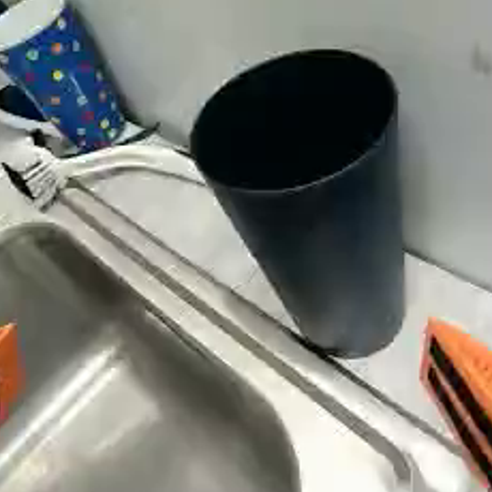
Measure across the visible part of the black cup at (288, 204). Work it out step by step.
Actual size ≈ 7.4 cm
Opposite edges: (223, 207), (399, 199)
Size in pixels = √((399 − 223)² + (207 − 199)²) = 176 px
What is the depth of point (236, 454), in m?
0.480
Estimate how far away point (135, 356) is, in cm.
57.9
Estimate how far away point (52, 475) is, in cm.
54.5
